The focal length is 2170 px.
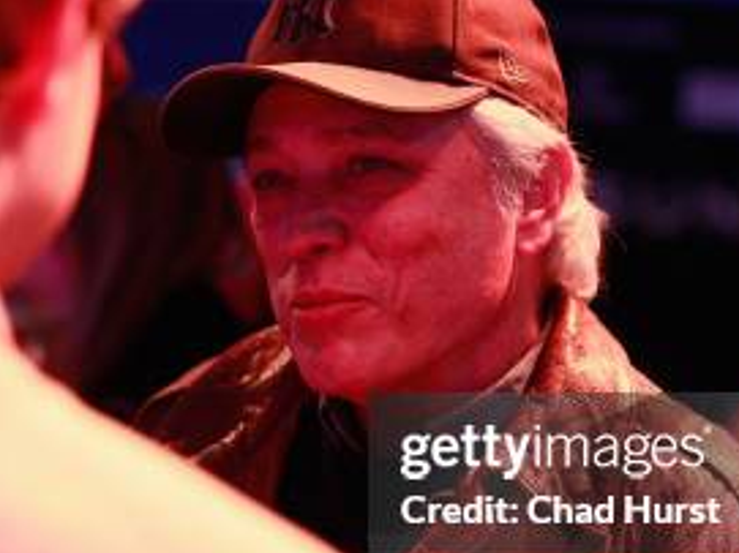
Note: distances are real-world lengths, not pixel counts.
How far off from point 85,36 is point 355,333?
95 centimetres

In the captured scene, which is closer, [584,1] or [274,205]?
[274,205]

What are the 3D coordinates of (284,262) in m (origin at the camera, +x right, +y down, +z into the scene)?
(-0.07, -0.01, 1.90)

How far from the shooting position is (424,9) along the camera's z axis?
1.86 meters

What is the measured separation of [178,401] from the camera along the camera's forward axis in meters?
2.01

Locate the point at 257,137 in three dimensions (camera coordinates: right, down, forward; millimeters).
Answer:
(-99, -124, 1928)

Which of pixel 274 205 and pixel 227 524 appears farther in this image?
pixel 274 205

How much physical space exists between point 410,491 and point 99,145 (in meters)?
1.42

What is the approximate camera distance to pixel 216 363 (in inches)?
80.2

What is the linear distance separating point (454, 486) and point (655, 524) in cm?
17

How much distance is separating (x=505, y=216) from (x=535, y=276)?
79 millimetres

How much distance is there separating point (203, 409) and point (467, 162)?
350 millimetres

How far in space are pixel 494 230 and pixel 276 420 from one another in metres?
0.27

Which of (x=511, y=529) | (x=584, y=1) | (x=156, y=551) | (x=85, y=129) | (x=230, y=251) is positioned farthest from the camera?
(x=584, y=1)

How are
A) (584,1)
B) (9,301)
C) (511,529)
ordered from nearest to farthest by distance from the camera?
(511,529)
(9,301)
(584,1)

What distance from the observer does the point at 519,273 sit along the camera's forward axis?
1908mm

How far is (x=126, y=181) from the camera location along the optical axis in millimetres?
3068

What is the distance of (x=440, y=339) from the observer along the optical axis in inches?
72.8

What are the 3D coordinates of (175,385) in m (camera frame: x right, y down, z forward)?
(-0.18, 0.10, 2.04)

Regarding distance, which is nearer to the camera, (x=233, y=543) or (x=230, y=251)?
(x=233, y=543)

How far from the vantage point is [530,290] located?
192 centimetres

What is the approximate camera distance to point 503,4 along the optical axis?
1906 millimetres

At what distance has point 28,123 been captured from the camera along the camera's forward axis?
2.91ft
